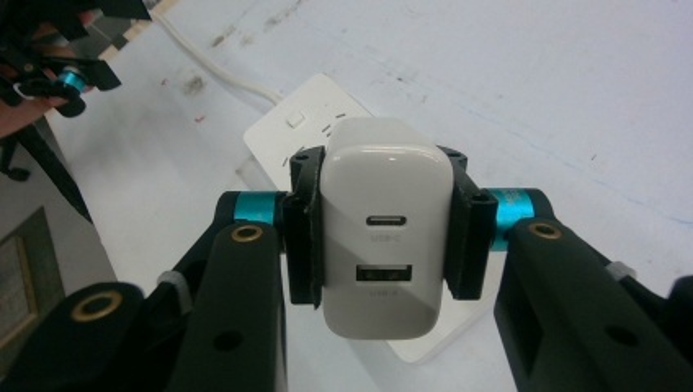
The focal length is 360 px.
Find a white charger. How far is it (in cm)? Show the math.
Pixel: (386, 177)
Edges: (324, 228), (447, 228)
Size in the image = 447 − 324 = 123 px
True size ≈ 3.1 cm
Distance from the camera = focal length × true size / size in the image = 360 × 3.1 / 123 = 9.1 cm
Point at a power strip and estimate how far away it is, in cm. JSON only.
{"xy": [291, 129], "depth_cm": 27.5}
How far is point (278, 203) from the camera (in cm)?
8.9
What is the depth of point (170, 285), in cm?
6.9
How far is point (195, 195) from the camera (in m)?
0.321
